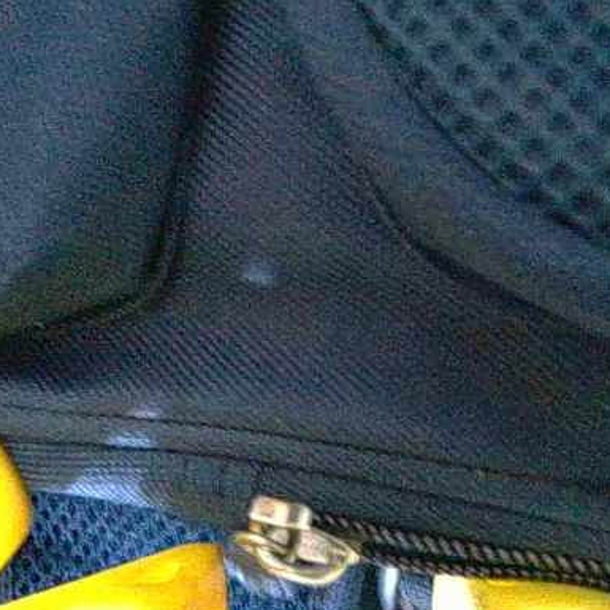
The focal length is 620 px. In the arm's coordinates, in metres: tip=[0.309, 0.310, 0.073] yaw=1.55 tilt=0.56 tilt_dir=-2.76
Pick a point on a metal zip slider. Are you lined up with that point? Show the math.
Metal zip slider: pixel (292, 539)
Going straight down, the gripper lands at: (330, 575)
Offset right in the image ≈ -0.001 m
Offset up in the image ≈ 0.009 m
Image right, in the arm's axes = (cos(yaw), sin(yaw)) = (cos(1.55), sin(1.55)) = (0.021, 1.000)
Image up, in the arm's axes = (-sin(yaw), cos(yaw)) = (-1.000, 0.021)
Move = offset right · image right + offset up · image up = -0.001 · (0.021, 1.000) + 0.009 · (-1.000, 0.021) = (-0.009, -0.001) m
New position = tip + move = (0.309, 0.310) + (-0.009, -0.001) = (0.300, 0.309) m
Distance to move = √((-0.009)² + (-0.001)²) = 0.009 m
Lined up (within 0.02 m)? 0.009 < 0.02, so yes
